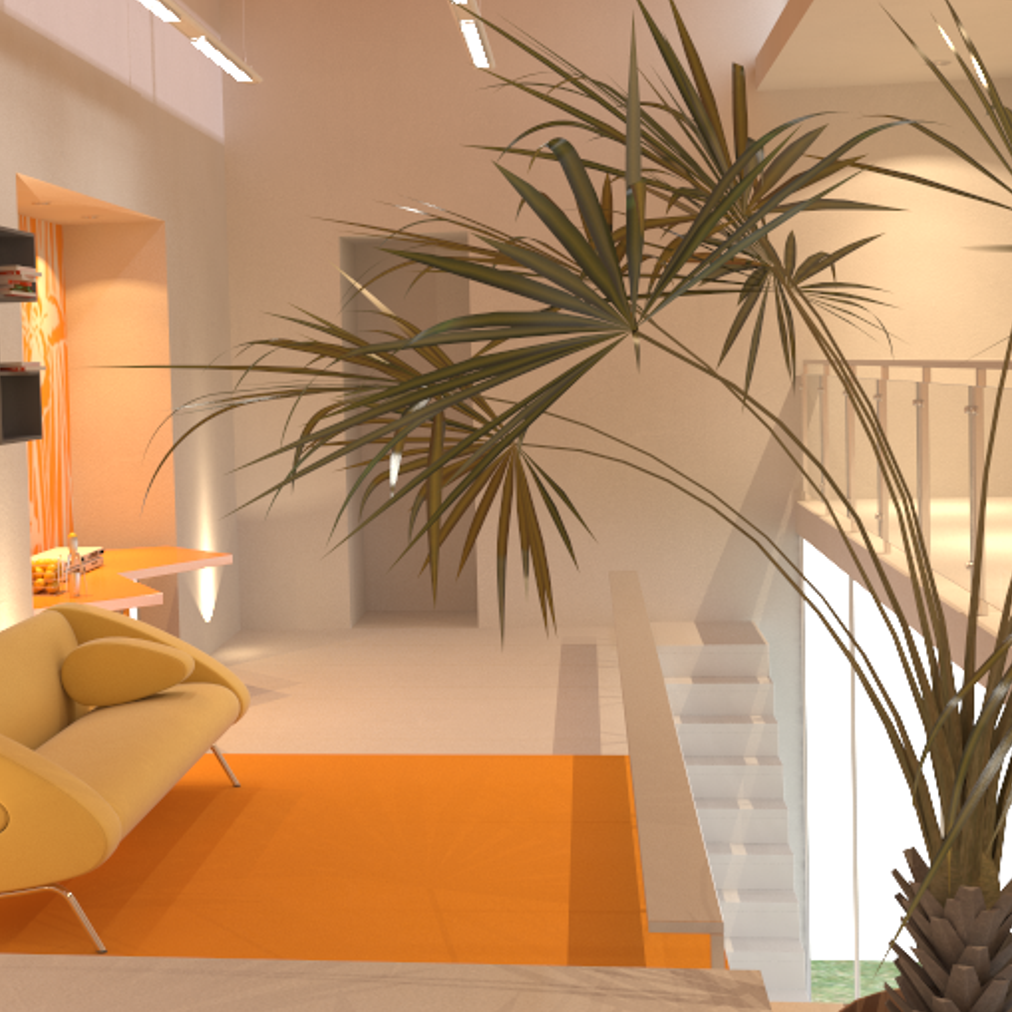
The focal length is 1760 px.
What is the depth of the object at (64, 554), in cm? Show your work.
Opposite edges: (33, 558), (102, 557)
Actual size ≈ 34.8 cm
Apparent size = √((102 - 33)² + (558 - 557)²) = 69 px
Distance = focal length · actual size / apparent size = 1760 · 34.8 / 69 = 887.7 cm
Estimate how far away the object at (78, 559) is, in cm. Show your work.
Opposite edges: (73, 531), (76, 594)
Actual size ≈ 28.3 cm
Apparent size = √((76 - 73)² + (594 - 531)²) = 63 px
Distance = focal length · actual size / apparent size = 1760 · 28.3 / 63 = 790.6 cm
